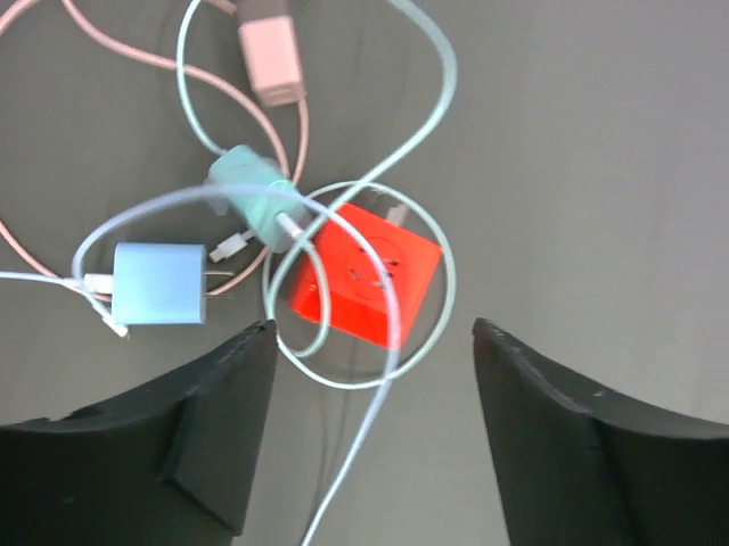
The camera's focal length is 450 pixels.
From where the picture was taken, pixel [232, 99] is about 10.3 in away.
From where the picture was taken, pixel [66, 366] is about 9.5 in away.
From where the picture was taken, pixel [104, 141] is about 9.6 in away.
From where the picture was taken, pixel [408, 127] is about 11.3 in away.
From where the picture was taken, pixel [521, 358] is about 4.2 in away.
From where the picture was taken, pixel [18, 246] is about 9.2 in away.
